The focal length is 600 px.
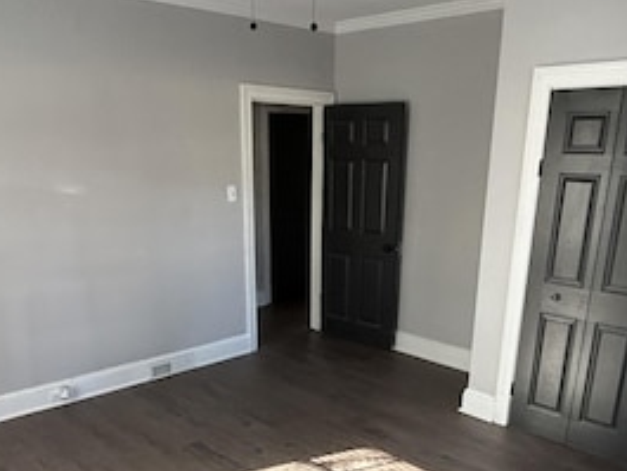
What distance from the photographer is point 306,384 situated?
4419 mm

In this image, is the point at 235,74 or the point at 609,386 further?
the point at 235,74

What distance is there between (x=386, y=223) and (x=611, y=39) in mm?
2216

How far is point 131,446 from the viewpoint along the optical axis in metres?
3.38

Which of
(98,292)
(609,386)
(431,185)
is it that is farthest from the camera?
(431,185)

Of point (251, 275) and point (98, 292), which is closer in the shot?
point (98, 292)

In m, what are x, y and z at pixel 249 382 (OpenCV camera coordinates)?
(-0.49, 1.15, 4.44)

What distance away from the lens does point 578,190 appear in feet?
11.4

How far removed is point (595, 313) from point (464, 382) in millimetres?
1374

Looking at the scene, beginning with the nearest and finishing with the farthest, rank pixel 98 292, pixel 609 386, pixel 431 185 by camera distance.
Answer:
pixel 609 386
pixel 98 292
pixel 431 185

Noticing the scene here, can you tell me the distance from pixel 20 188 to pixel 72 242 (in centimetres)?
45

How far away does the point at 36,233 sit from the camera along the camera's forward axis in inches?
152

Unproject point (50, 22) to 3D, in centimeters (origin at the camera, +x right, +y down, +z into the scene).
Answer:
(-157, -119, 390)

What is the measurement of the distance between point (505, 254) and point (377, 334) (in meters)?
1.79

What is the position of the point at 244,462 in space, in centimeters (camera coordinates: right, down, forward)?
(-39, 131, 322)

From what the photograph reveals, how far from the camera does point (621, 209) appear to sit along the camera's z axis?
331cm

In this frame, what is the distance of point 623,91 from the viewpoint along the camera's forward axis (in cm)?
331

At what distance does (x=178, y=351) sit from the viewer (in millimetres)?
4619

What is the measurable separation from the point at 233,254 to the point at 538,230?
2.38 m

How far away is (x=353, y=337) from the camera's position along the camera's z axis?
5466 mm

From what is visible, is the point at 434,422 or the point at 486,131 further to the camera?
the point at 486,131

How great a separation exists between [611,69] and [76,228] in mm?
3259

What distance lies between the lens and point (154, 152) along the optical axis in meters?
4.41
